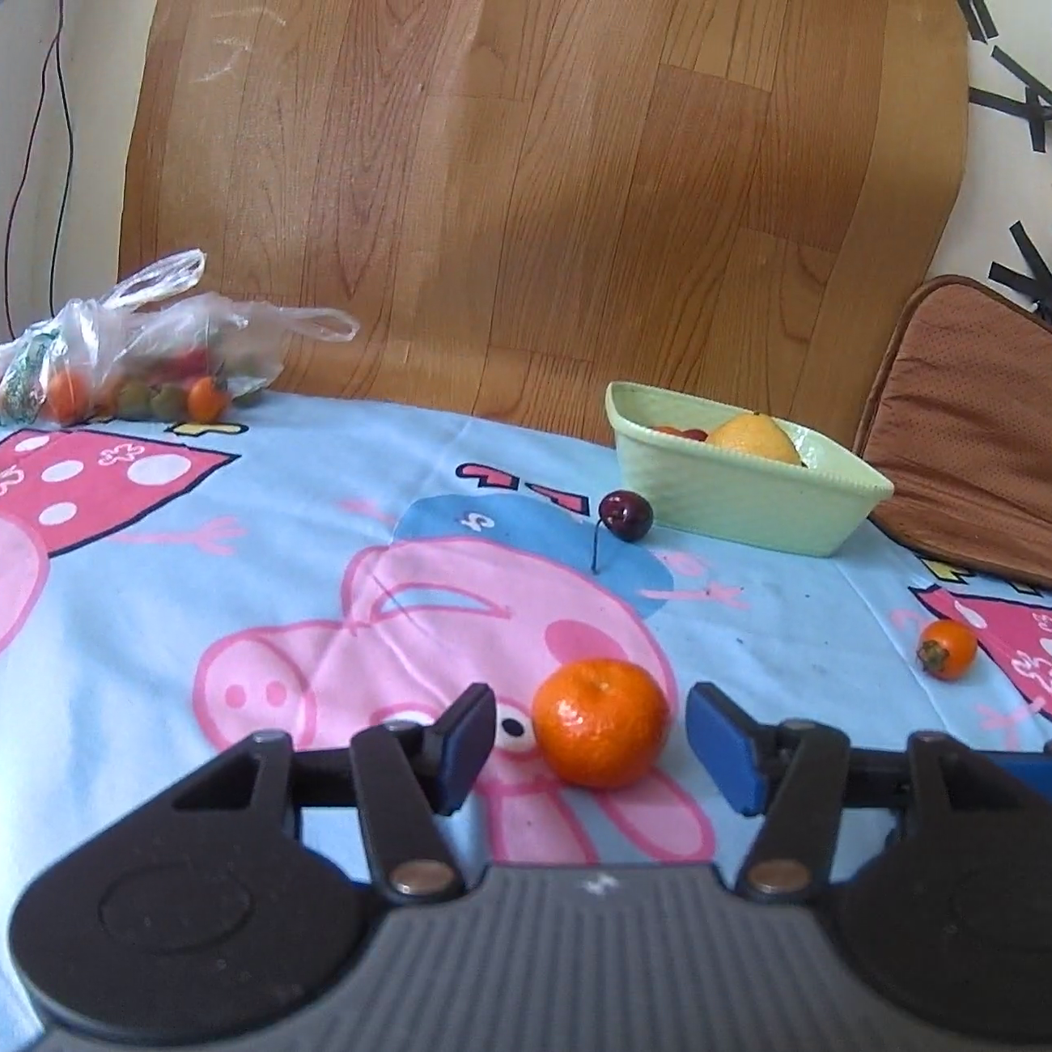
**Could you say which is larger in real life, the pale green bowl near (x=740, y=502) or the mandarin?
(a) the pale green bowl (b) the mandarin**
(a) the pale green bowl

**To end up at the plastic bag near (x=133, y=349), does the mandarin have to move farther from the camera or closer to it?
(a) farther (b) closer**
(a) farther

**From the camera's view, to reach the plastic bag near (x=133, y=349), which way must the cherry travel horizontally?
(a) left (b) right**
(a) left

**The pale green bowl near (x=740, y=502) is the destination. Which way should the plastic bag near (x=133, y=349) be pushed: left or right?
(a) right (b) left**
(a) right

**Where is the mandarin relative to the plastic bag near (x=133, y=349) in the image, left or right?
(a) right (b) left**
(a) right

**Assuming the cherry stays put, should the plastic bag near (x=133, y=349) be carried down or up in the picture to reach it?
(a) down (b) up**
(a) down

**If someone dragged the mandarin to the pale green bowl near (x=740, y=502), would that drag bring the object closer to the camera or farther from it?
(a) closer (b) farther**
(b) farther

**Compared with the mandarin, is the cherry farther from the camera or closer to it?
(a) closer (b) farther**
(b) farther

